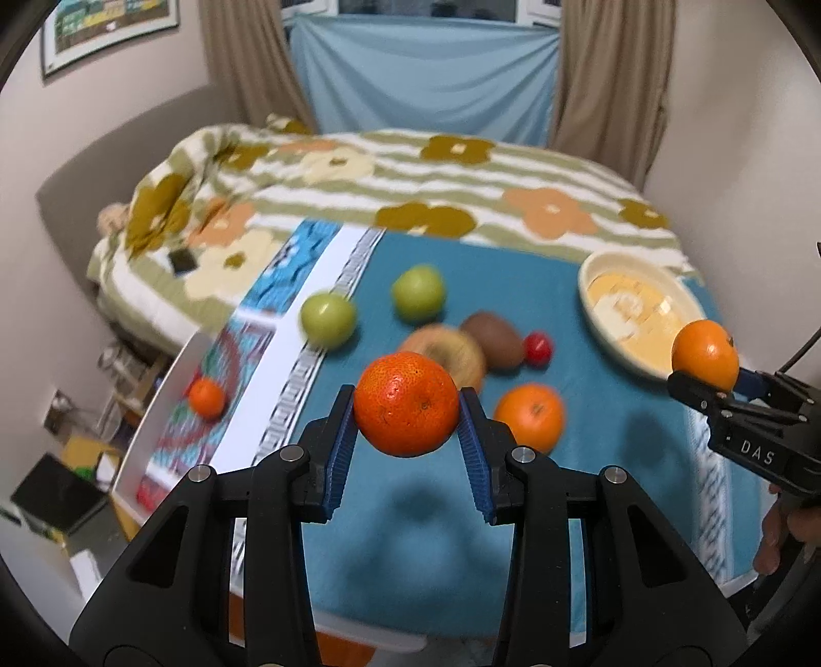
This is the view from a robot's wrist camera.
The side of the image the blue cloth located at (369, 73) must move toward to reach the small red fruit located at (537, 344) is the right.
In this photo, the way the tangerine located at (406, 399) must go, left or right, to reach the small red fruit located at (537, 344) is right.
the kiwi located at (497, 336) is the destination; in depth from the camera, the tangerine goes farther
